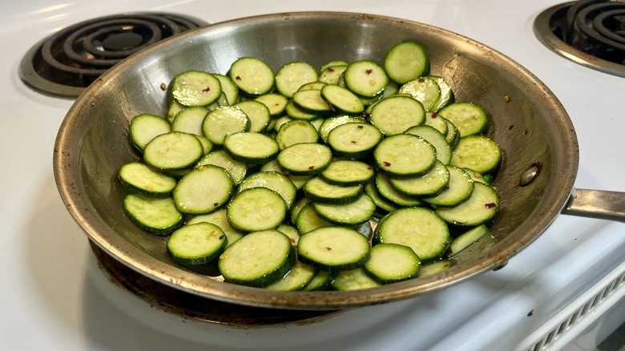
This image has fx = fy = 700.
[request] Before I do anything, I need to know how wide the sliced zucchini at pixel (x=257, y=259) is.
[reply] Approximately 4.1cm.
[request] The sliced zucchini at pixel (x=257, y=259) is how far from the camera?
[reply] Approximately 38.1cm.
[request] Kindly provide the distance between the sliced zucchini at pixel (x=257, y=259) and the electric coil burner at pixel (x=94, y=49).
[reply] Approximately 28.0cm.
